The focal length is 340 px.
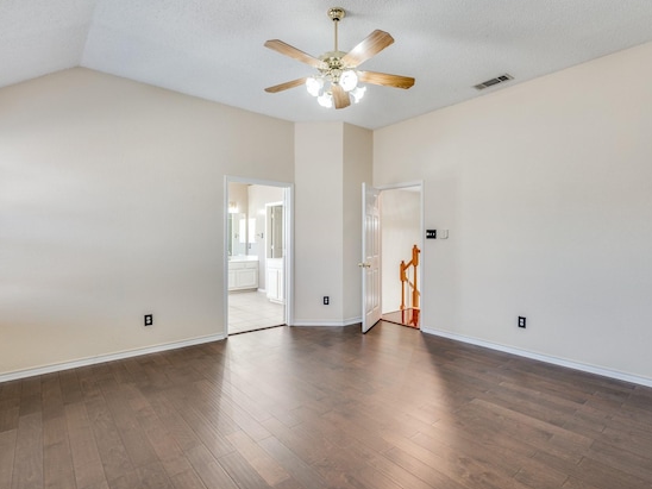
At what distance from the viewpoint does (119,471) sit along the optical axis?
79.7 inches

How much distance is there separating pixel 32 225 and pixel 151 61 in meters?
1.94

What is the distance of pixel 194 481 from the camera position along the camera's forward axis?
1928mm

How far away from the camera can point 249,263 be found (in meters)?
8.46

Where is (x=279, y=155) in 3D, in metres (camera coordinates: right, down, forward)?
(-0.68, -1.31, 5.07)

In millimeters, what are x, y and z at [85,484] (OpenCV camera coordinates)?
(-1313, 1313, 1922)

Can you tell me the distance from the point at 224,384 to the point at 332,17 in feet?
10.6

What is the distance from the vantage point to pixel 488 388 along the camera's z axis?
3.04 metres

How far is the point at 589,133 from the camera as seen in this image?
332 centimetres

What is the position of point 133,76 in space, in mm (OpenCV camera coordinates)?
(-2071, -1814, 3793)

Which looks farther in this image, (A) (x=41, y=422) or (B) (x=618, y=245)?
(B) (x=618, y=245)

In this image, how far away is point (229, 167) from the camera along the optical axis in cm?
460

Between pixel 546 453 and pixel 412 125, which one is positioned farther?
pixel 412 125

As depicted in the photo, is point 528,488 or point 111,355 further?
point 111,355

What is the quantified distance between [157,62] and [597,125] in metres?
4.34

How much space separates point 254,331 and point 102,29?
3726mm

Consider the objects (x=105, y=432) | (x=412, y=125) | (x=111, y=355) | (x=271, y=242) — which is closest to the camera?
(x=105, y=432)

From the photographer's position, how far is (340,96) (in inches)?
113

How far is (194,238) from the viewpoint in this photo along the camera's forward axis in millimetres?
4326

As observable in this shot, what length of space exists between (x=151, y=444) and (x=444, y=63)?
13.2 ft

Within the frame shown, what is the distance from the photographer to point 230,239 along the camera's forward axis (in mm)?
9163

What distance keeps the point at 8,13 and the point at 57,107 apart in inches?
47.2

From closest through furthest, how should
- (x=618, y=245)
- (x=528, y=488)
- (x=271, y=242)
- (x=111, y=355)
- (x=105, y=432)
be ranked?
(x=528, y=488)
(x=105, y=432)
(x=618, y=245)
(x=111, y=355)
(x=271, y=242)
